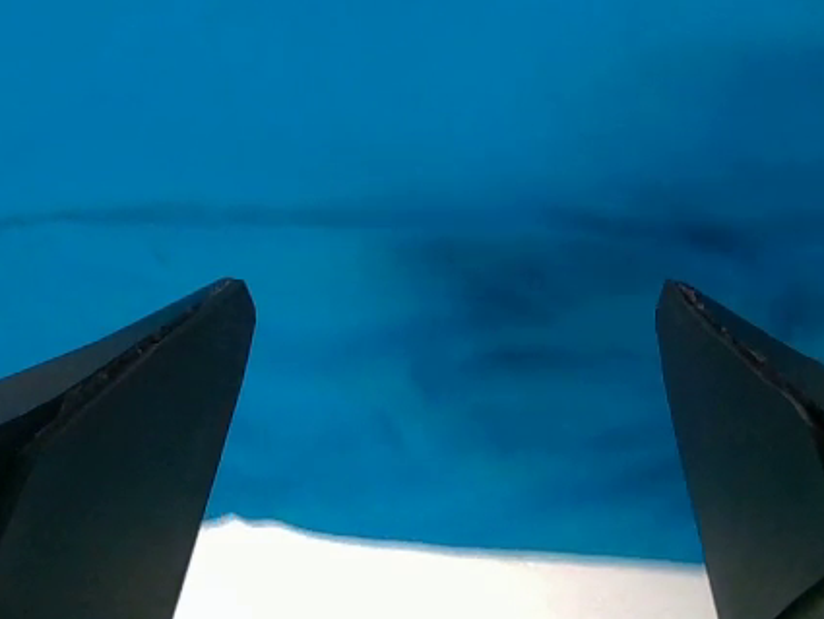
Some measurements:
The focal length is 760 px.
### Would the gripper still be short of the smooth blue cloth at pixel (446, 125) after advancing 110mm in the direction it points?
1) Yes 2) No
2)

